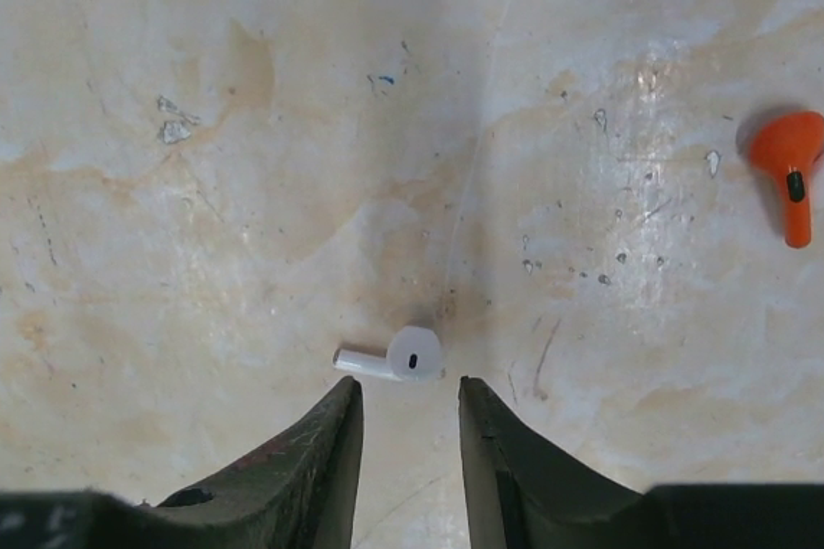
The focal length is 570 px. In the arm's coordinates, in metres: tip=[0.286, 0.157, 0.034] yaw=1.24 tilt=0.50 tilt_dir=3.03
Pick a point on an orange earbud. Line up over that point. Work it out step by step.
Orange earbud: at (788, 146)
Spot straight below the gripper: (421, 358)
Error right in the image ≈ 0.085 m
Error up in the image ≈ 0.063 m
Image right, in the arm's axes = (cos(yaw), sin(yaw)) = (cos(1.24), sin(1.24)) = (0.325, 0.946)
Image up, in the arm's axes = (-sin(yaw), cos(yaw)) = (-0.946, 0.325)
Move = error right · image right + error up · image up = 0.085 · (0.325, 0.946) + 0.063 · (-0.946, 0.325) = (-0.032, 0.101) m
Goal = tip + move = (0.286, 0.157) + (-0.032, 0.101) = (0.254, 0.258) m
Distance to move = √((-0.032)² + 0.101²) = 0.106 m
Lined up to begin with (within 0.02 m)? 0.106 ≥ 0.02, so no
